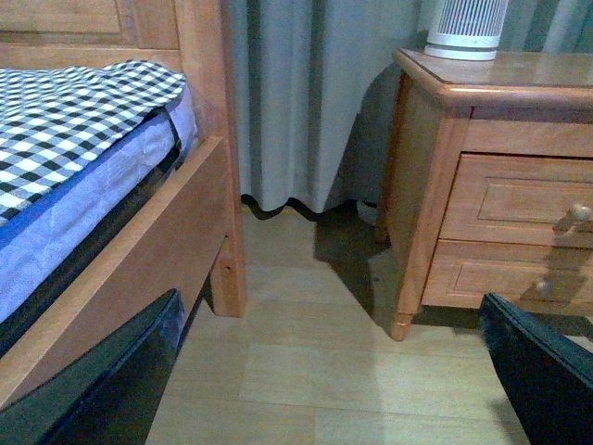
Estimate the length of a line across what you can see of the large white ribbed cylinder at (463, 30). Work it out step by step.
Actual size ≈ 12.0 cm
Edges: (429, 30), (501, 30)
Size in the image = 501 − 429 = 72 px
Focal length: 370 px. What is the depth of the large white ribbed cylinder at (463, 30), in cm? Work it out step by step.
Depth = focal length × actual size ÷ size in the image = 370 × 12.0 ÷ 72 = 61.7 cm
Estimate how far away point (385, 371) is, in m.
0.656
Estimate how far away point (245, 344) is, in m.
0.701
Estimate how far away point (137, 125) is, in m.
0.368
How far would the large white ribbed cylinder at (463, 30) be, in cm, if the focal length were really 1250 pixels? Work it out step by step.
Depth = focal length × actual size ÷ size in the image = 1250 × 12.0 ÷ 72 = 208.3 cm
